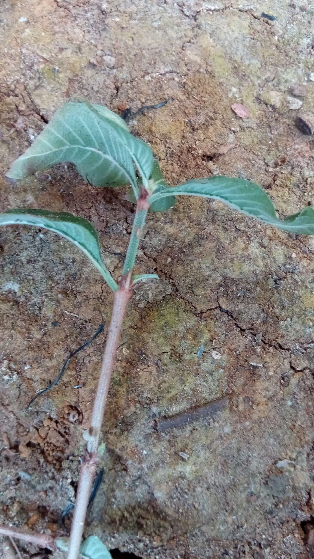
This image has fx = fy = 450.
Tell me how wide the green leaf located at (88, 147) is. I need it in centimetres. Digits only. 2.3
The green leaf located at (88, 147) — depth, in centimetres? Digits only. 14.1
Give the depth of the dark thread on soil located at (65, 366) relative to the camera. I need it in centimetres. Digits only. 15.8
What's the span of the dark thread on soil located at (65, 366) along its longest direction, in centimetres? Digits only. 4.3
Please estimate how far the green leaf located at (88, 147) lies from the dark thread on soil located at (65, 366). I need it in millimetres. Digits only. 75
